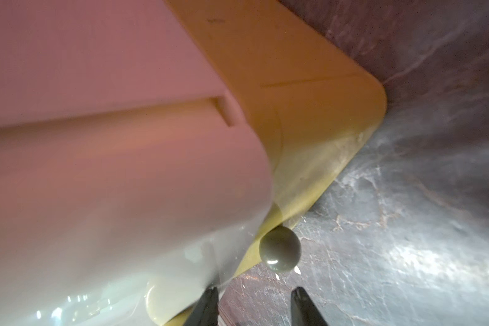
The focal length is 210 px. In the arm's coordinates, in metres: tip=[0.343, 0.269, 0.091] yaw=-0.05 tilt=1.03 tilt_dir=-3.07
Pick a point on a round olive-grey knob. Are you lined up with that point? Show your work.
Round olive-grey knob: at (280, 241)
Going straight down, the gripper lands at: (358, 233)
Gap right in the image: about -0.025 m
Gap up in the image: about -0.008 m
Image right, in the arm's axes = (cos(yaw), sin(yaw)) = (cos(-0.05), sin(-0.05)) = (0.999, -0.050)
Image up, in the arm's axes = (-sin(yaw), cos(yaw)) = (0.050, 0.999)
Move = gap right * image right + gap up * image up = -0.025 * (0.999, -0.050) + (-0.008) * (0.050, 0.999) = (-0.025, -0.007) m
Target = tip + move = (0.343, 0.269) + (-0.025, -0.007) = (0.318, 0.262) m
Distance to move = sqrt((-0.025)^2 + (-0.007)^2) = 0.026 m
Lined up (within 0.02 m)? 0.026 >= 0.02, so no
